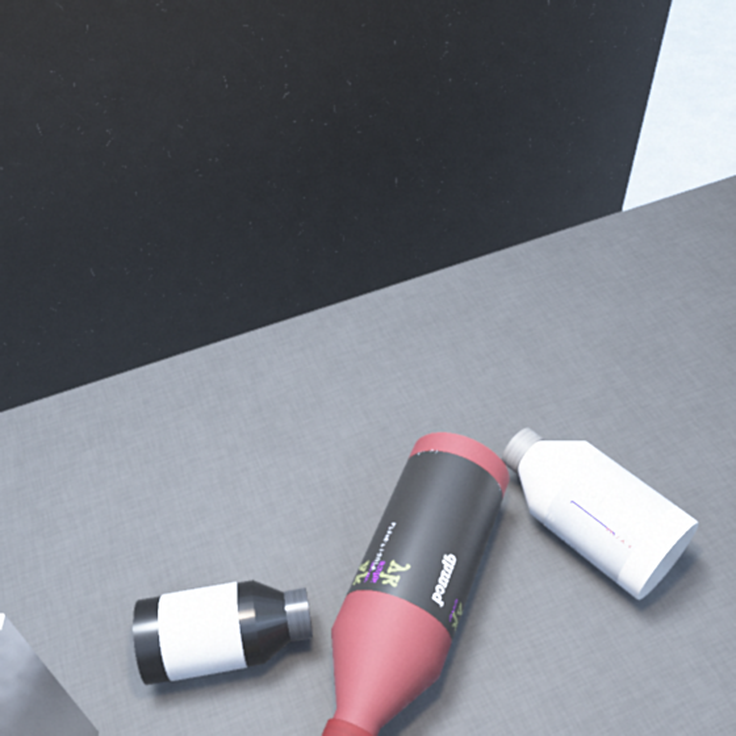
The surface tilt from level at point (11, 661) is 90 deg.
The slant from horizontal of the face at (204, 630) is 24 deg.
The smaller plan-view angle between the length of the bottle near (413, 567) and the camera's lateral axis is 68 deg.
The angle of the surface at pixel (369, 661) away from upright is 62 deg.
